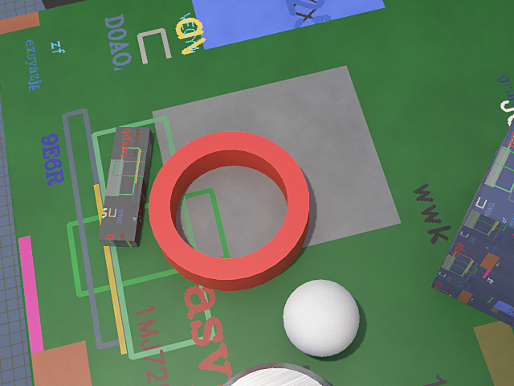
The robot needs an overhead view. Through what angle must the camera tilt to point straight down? ~24°.
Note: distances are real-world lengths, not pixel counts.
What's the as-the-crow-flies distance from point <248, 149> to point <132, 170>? ~8.0 centimetres.
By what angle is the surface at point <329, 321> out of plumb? ~68°.
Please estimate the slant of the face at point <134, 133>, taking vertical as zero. ~90°.
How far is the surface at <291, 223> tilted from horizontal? ~0°.
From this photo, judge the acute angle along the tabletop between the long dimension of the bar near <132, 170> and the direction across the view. ~86°.
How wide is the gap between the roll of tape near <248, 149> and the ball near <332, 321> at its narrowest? ~2.0 centimetres.
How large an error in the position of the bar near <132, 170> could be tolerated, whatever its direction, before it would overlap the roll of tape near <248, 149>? ~0.9 centimetres.
